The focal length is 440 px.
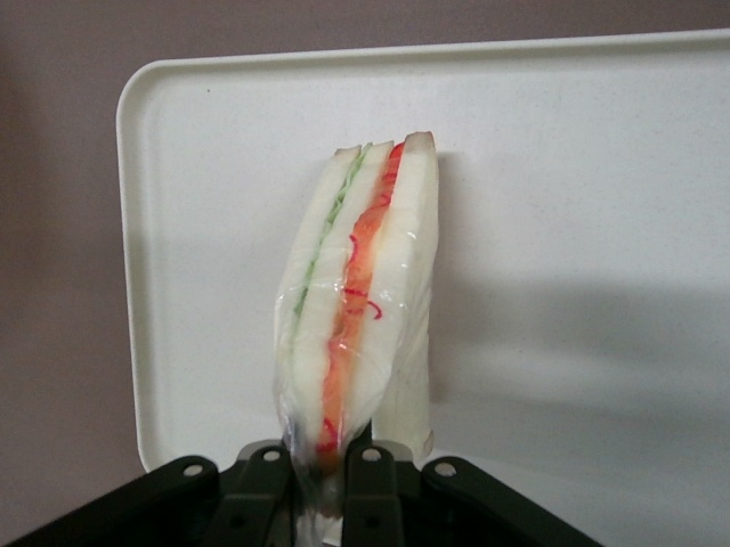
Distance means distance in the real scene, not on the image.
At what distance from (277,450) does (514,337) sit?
13.5 cm

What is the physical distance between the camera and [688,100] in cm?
17.8

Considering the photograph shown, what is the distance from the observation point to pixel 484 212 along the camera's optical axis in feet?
0.684

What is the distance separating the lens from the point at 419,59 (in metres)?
0.203

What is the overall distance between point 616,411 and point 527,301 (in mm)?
66

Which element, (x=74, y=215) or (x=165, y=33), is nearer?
(x=165, y=33)

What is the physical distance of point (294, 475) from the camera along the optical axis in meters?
0.117

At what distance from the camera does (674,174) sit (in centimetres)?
18.4

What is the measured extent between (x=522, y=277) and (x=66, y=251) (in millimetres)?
289

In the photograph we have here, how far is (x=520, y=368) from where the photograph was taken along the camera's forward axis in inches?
8.48

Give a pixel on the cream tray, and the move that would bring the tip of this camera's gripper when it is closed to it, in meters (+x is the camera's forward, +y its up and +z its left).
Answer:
[593, 228], offset (0.032, 0.075, -0.112)

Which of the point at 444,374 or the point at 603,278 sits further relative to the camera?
the point at 444,374

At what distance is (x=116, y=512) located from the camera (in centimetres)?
9.4

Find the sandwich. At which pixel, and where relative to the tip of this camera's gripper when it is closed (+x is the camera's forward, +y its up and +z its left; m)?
[359,302], offset (-0.019, 0.045, -0.009)

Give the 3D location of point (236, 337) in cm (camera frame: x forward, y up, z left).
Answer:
(26.3, -3.5, 7.8)

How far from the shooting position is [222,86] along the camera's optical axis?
0.238m

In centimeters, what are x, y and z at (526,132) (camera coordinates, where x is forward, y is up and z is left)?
(19.8, 6.6, -7.1)

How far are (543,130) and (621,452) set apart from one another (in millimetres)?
155

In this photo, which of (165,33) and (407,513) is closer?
(407,513)
